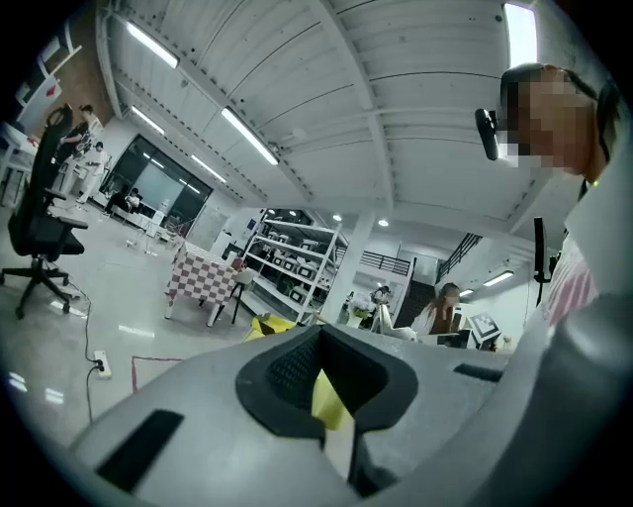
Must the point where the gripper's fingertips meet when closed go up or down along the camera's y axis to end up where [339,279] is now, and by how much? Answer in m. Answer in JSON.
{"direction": "down", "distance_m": 0.420}

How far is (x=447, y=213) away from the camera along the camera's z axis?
2077 mm

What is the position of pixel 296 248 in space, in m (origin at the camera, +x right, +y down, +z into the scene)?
(-0.368, -0.069, 2.572)

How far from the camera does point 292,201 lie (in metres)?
4.127

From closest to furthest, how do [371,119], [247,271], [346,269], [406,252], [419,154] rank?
[371,119]
[419,154]
[247,271]
[346,269]
[406,252]

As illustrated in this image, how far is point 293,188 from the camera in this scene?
3.748m

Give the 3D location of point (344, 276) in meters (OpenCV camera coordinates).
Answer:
(0.468, 0.426, 2.523)

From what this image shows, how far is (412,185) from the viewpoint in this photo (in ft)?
6.763

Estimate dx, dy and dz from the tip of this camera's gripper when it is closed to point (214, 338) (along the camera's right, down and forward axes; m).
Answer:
(-1.186, 0.931, 1.259)

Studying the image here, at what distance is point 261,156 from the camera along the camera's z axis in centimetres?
291.3

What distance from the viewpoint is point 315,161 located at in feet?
8.306

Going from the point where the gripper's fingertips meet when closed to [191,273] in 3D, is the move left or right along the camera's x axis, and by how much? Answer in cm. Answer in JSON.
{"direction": "left", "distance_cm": 132.9}

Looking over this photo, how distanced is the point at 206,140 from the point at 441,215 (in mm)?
5515

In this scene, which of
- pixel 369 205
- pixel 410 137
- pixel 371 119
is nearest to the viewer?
pixel 371 119

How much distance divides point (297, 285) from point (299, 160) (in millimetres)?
2420

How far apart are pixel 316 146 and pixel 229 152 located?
2.561 metres

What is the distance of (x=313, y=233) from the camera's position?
2823 millimetres

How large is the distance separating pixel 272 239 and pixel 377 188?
2.419 meters

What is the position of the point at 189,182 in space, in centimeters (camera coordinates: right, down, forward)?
(-439.3, -238.3, 393.4)

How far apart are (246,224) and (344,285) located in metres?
4.453

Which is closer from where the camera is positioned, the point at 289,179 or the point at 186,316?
the point at 186,316

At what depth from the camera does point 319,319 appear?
174.9 cm

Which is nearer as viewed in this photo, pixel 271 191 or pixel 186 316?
pixel 186 316

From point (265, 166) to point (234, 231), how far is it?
279.3 centimetres

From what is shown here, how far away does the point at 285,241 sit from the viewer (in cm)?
315.3

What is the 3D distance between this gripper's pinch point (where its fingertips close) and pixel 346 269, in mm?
2504

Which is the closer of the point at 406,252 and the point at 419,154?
the point at 419,154
